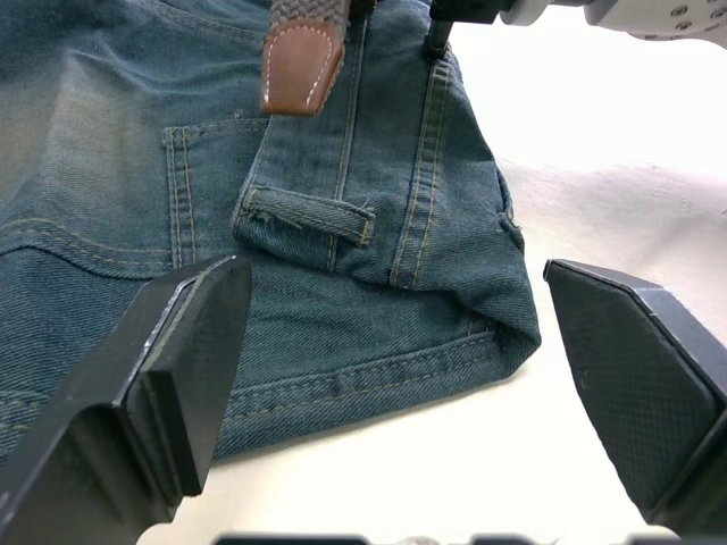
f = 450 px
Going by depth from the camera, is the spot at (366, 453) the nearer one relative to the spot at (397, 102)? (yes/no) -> yes
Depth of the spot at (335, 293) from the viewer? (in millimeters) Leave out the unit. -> 170
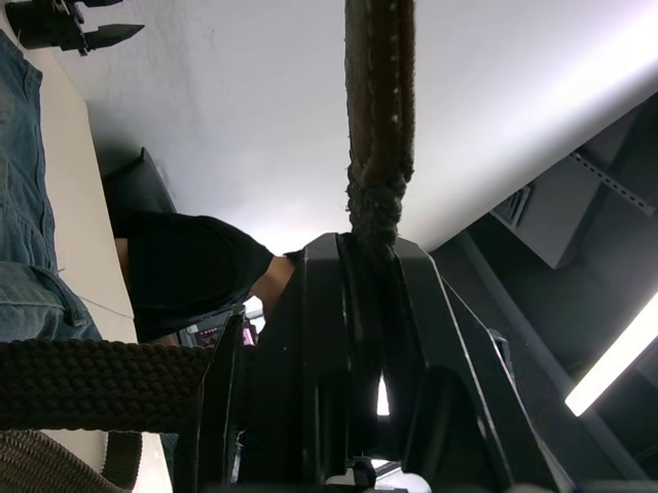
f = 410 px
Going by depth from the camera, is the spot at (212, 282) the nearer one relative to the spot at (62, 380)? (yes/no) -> no
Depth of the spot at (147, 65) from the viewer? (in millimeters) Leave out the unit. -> 715
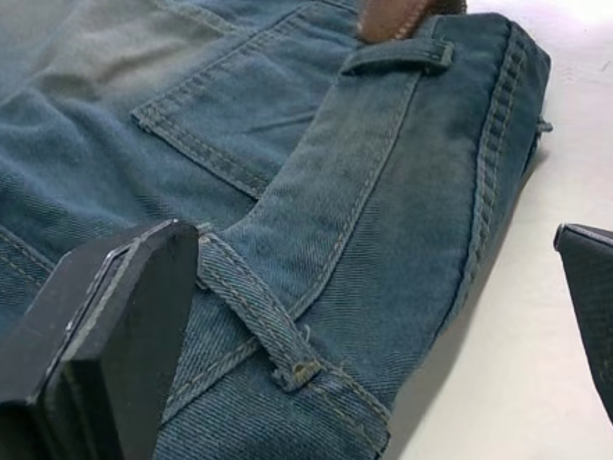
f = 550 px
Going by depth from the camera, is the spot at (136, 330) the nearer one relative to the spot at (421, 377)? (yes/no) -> yes
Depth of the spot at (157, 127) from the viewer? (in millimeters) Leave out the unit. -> 241
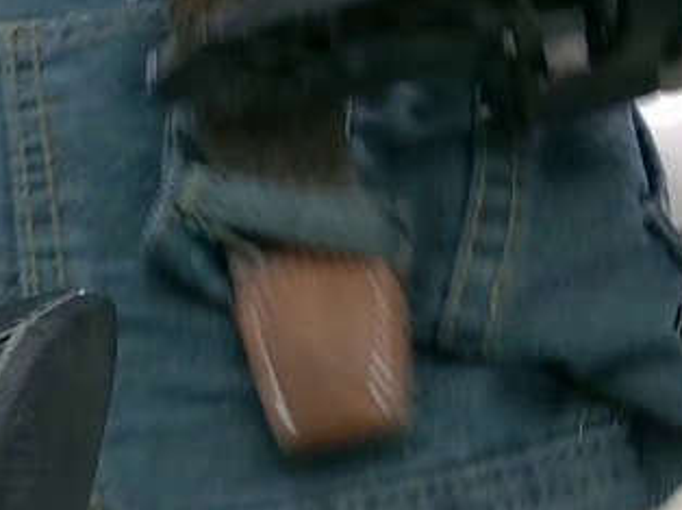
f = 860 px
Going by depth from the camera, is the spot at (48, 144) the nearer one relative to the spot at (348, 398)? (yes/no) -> no
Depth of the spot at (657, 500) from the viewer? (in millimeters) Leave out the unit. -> 162
